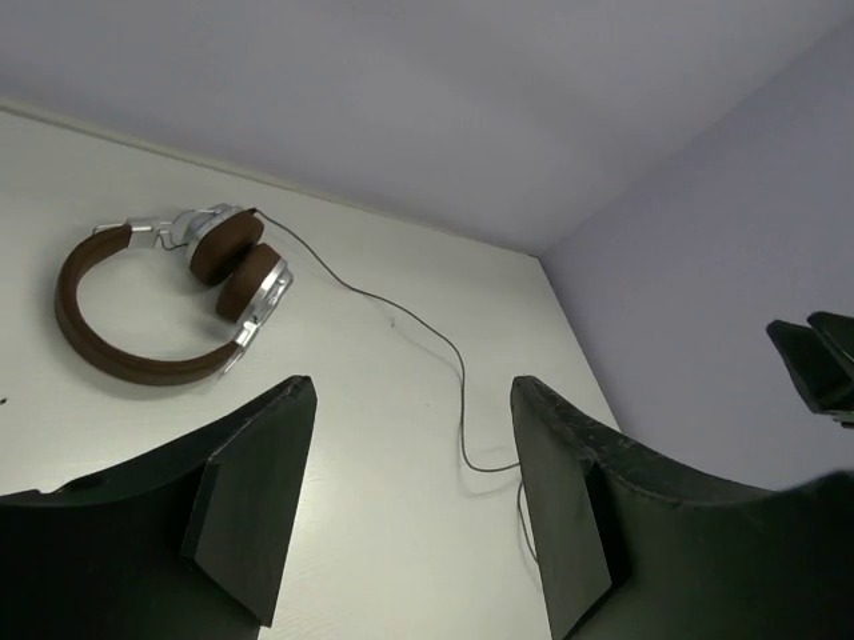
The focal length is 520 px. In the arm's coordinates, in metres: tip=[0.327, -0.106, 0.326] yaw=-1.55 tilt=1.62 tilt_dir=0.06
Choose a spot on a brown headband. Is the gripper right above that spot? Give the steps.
Brown headband: at (138, 370)
Where the gripper would land: (118, 617)
Offset right in the image ≈ -0.053 m, after correcting for the viewing angle (in raw pixels, the point is right of the landing spot)
Offset up in the image ≈ 0.156 m
Image right, in the arm's axes = (cos(yaw), sin(yaw)) = (cos(-1.55), sin(-1.55)) = (0.021, -1.000)
Image up, in the arm's axes = (-sin(yaw), cos(yaw)) = (1.000, 0.021)
Move = offset right × image right + offset up × image up = -0.053 × (0.021, -1.000) + 0.156 × (1.000, 0.021) = (0.155, 0.056) m
New position = tip + move = (0.327, -0.106) + (0.155, 0.056) = (0.482, -0.050) m
Length of the move = √(0.155² + 0.056²) = 0.165 m
Lined up (within 0.02 m)? 0.165 ≥ 0.02, so no
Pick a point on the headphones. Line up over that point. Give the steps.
Headphones: at (227, 254)
Where the gripper would land: (118, 617)
Offset right in the image ≈ -0.029 m, after correcting for the viewing angle (in raw pixels, the point is right of the landing spot)
Offset up in the image ≈ 0.278 m
Image right, in the arm's axes = (cos(yaw), sin(yaw)) = (cos(-1.55), sin(-1.55)) = (0.021, -1.000)
Image up, in the arm's axes = (-sin(yaw), cos(yaw)) = (1.000, 0.021)
Move = offset right × image right + offset up × image up = -0.029 × (0.021, -1.000) + 0.278 × (1.000, 0.021) = (0.277, 0.035) m
New position = tip + move = (0.327, -0.106) + (0.277, 0.035) = (0.604, -0.071) m
Length of the move = √(0.277² + 0.035²) = 0.279 m
Lined up to begin with (within 0.02 m)? 0.279 ≥ 0.02, so no
